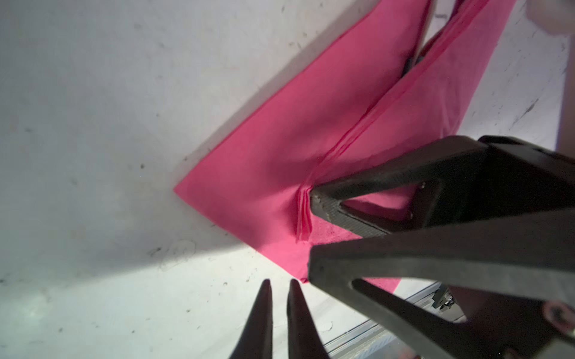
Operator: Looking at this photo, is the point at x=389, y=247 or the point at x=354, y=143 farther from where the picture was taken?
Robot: point at x=354, y=143
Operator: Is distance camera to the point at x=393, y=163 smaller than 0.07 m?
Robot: No.
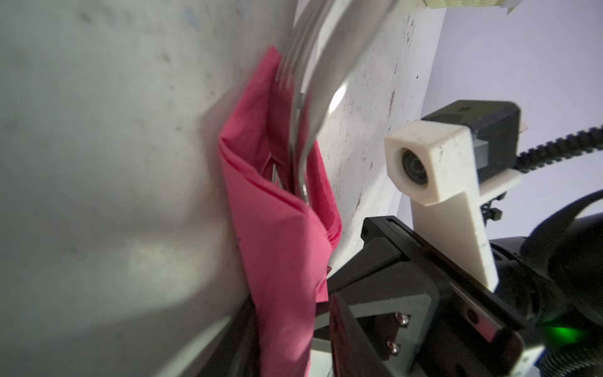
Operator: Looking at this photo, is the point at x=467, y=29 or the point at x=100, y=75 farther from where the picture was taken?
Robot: point at x=467, y=29
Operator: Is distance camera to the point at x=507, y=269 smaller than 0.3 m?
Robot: Yes.
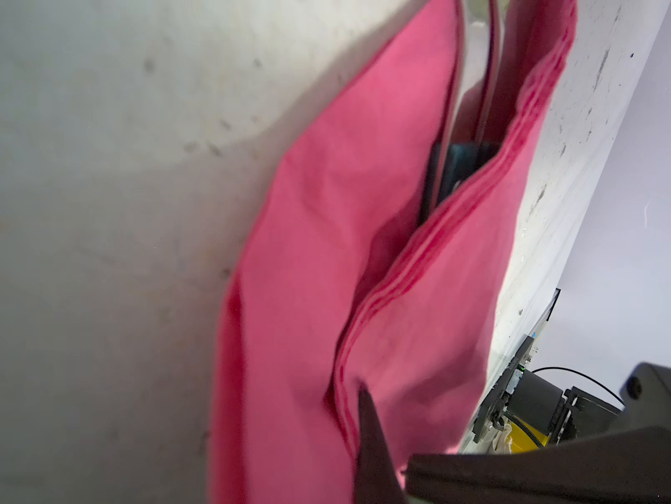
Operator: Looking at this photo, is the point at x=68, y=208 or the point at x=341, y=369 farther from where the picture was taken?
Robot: point at x=341, y=369
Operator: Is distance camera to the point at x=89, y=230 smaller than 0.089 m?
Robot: Yes.
